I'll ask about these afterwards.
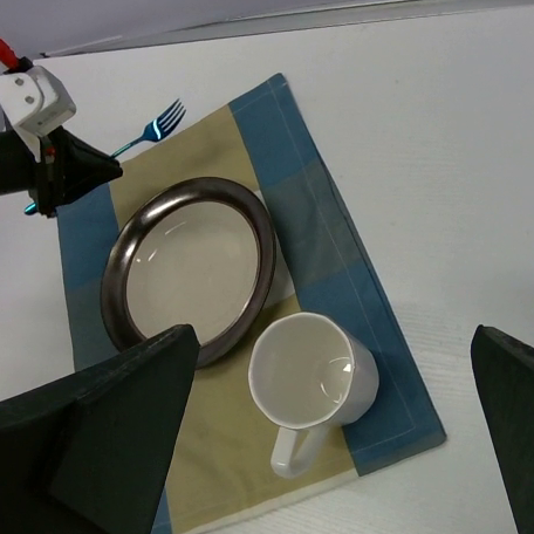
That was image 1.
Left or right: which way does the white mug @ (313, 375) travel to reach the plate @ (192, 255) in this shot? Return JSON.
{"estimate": "left"}
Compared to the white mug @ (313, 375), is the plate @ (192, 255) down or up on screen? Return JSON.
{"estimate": "up"}
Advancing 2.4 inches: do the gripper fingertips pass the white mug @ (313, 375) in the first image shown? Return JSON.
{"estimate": false}
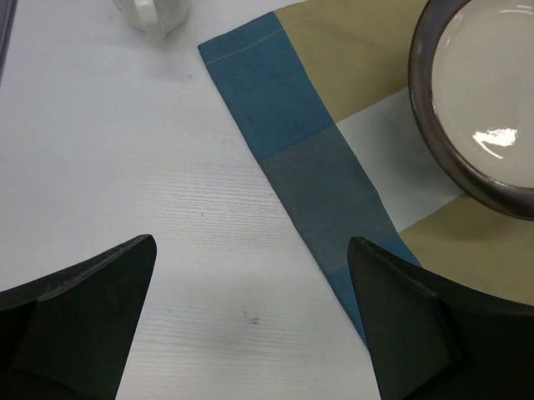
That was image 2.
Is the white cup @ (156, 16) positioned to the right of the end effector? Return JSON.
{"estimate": false}
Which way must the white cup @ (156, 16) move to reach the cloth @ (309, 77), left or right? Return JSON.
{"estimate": "right"}
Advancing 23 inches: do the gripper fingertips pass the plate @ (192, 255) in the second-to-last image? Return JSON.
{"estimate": true}
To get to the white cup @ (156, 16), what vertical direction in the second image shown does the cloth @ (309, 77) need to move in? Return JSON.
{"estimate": "up"}
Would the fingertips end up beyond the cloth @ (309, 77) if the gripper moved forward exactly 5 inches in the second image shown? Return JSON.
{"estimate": false}
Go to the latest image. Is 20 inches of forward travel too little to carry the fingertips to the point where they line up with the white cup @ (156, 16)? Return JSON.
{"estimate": false}
